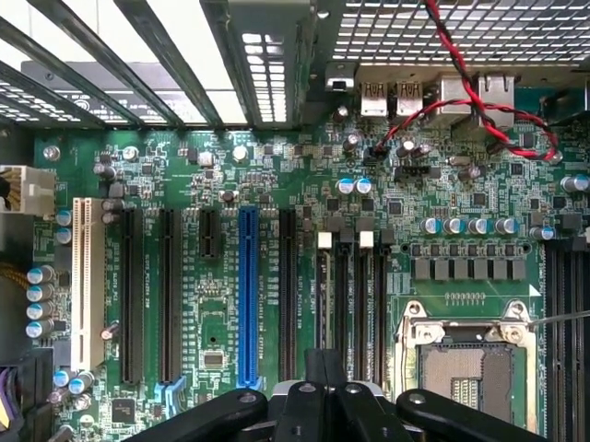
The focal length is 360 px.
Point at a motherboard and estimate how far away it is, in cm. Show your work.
Location: (204, 255)
Opposite edges: (39, 281), (546, 273)
Size in the image = sqrt((546 - 39)**2 + (281 - 273)**2) = 507 px
True size ~ 26.9 cm
Distance = focal length * true size / size in the image = 360 * 26.9 / 507 = 19.1 cm
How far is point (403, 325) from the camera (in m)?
0.193
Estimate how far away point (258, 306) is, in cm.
19.4
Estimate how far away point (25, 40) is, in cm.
10.6
